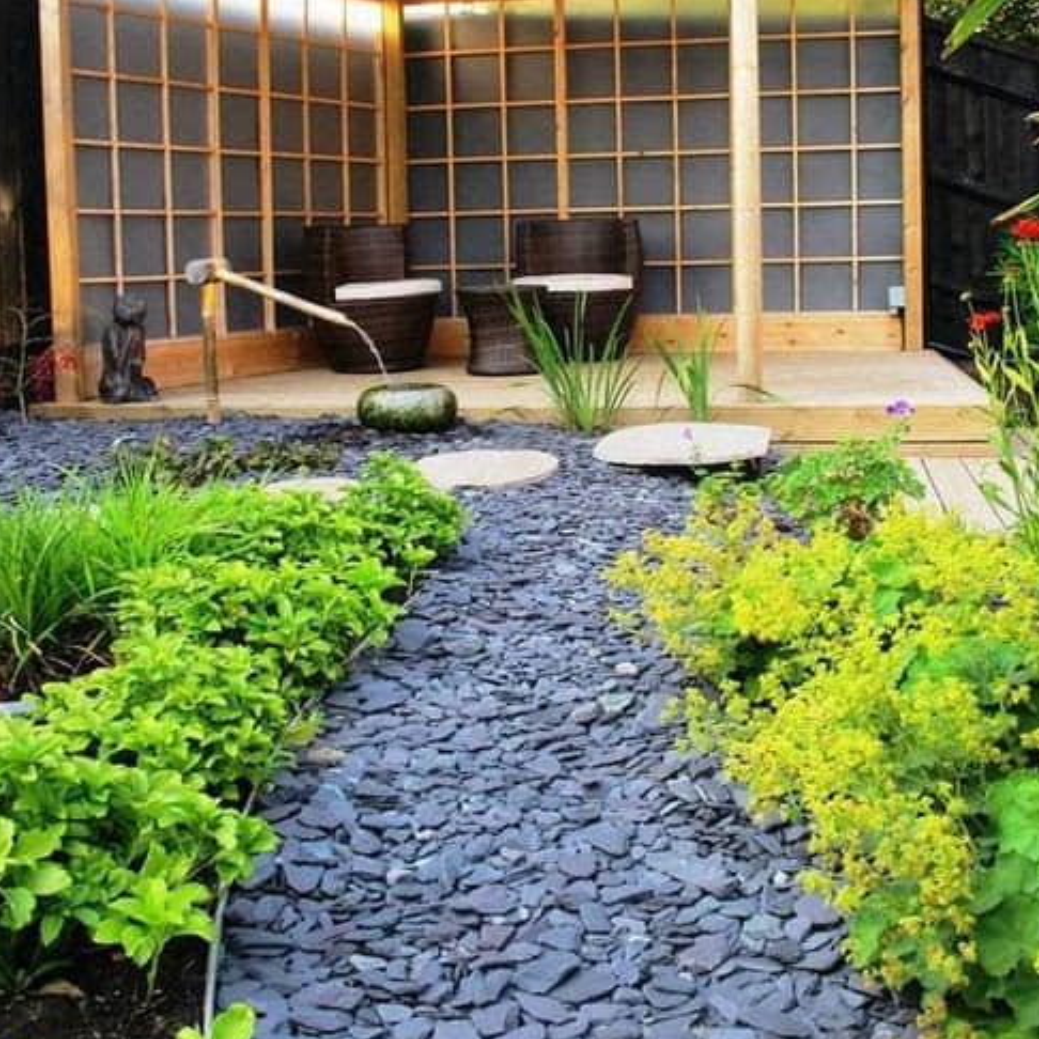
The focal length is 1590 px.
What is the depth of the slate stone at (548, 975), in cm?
194.1
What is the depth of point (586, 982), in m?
1.92
